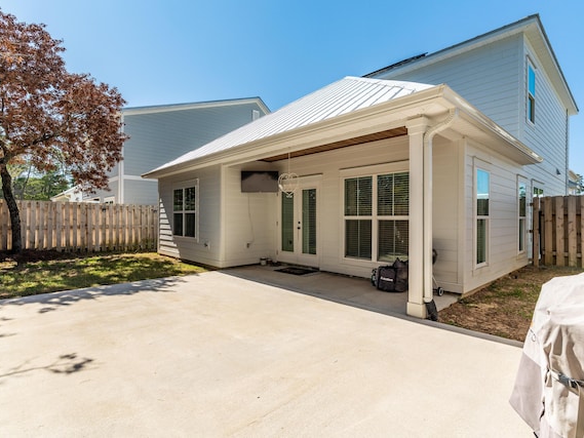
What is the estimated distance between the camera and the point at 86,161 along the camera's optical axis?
928 cm

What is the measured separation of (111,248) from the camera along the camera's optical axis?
1064 cm

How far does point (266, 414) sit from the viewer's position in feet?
6.51

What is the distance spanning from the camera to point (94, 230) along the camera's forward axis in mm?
10372

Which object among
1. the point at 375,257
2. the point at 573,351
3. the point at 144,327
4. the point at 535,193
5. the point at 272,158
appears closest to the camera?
the point at 573,351

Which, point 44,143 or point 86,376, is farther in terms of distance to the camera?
point 44,143

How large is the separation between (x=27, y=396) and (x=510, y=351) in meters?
3.91

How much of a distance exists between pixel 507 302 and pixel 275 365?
13.3 feet

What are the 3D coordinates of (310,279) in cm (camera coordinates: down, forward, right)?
(118, 620, 36)

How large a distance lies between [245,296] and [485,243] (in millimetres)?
4421

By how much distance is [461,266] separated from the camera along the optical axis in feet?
16.3

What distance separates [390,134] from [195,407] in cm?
490

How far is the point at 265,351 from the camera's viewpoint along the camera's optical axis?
116 inches

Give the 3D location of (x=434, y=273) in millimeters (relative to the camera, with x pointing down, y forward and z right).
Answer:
(888, 5226, 2331)

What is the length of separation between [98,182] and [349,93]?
26.3 feet

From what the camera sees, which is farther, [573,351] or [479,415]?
[479,415]

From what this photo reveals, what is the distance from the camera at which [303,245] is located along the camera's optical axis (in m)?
7.53

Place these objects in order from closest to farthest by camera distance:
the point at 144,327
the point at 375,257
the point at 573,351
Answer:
the point at 573,351 → the point at 144,327 → the point at 375,257

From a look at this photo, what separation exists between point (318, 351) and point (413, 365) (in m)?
0.81

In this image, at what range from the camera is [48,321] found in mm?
3728

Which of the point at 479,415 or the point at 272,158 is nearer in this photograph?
the point at 479,415

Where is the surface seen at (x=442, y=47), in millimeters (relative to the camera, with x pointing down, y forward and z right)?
(-4859, 9064, 4274)

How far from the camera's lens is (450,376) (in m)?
2.48
